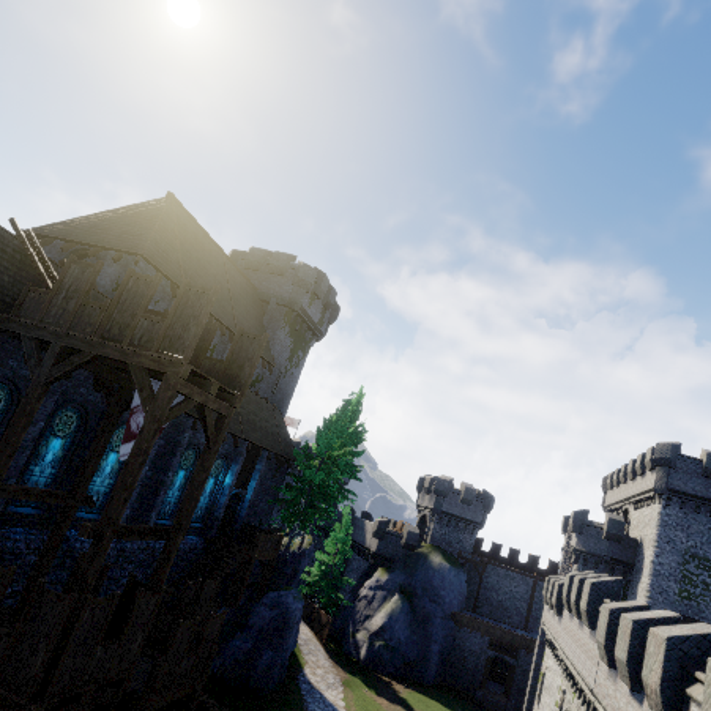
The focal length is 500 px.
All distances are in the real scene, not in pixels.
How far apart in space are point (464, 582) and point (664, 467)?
21178 mm

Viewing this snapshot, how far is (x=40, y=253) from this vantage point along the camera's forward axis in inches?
716

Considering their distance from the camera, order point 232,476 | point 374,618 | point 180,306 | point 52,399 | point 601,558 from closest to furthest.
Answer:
point 180,306, point 52,399, point 232,476, point 601,558, point 374,618

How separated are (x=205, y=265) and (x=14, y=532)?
17.9 metres

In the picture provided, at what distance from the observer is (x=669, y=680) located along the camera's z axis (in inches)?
417

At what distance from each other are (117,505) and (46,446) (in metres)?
8.32

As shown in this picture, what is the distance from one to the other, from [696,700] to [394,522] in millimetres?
52958

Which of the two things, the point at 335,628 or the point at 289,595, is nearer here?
the point at 289,595

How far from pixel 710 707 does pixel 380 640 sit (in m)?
39.1

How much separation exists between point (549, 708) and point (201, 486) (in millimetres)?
26293

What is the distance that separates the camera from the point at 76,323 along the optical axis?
47.8 ft

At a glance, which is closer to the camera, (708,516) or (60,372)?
(60,372)

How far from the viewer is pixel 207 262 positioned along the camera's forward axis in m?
31.8

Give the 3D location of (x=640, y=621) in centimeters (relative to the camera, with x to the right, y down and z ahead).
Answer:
(812, 758, 1353)

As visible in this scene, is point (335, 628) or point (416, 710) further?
point (335, 628)

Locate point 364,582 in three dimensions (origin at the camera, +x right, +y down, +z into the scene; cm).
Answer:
(108, 2269, 4950)

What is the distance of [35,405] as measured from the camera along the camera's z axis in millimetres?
14125

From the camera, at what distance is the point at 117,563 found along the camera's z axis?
2227cm

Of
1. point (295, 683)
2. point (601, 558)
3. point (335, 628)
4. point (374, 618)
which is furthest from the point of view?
point (335, 628)

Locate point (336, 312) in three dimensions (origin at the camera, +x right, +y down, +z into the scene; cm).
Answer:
(-153, -369, 4528)

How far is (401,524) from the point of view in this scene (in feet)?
187

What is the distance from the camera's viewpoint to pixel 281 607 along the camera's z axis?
99.6ft

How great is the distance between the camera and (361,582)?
4968 centimetres
